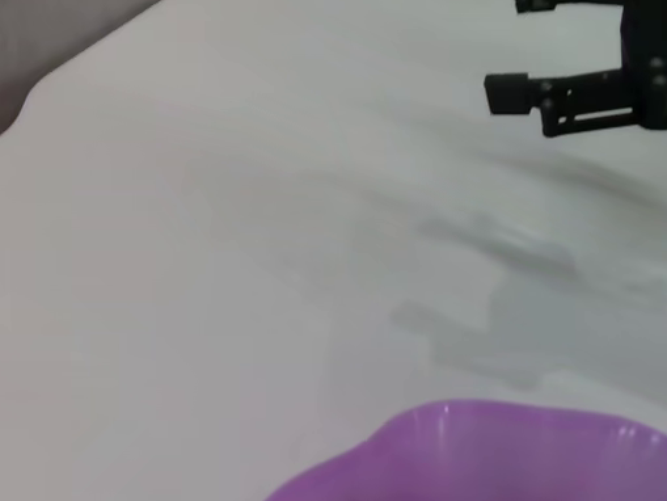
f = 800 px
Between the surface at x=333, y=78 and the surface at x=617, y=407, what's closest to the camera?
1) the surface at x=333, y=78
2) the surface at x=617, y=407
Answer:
2)
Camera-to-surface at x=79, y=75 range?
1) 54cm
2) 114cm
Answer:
1)
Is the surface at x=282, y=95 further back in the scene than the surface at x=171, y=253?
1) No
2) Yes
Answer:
2)
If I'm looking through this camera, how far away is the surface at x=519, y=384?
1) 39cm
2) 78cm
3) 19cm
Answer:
1)
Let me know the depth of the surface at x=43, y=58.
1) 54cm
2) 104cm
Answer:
1)
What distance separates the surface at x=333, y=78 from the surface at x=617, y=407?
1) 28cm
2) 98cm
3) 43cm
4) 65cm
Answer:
1)
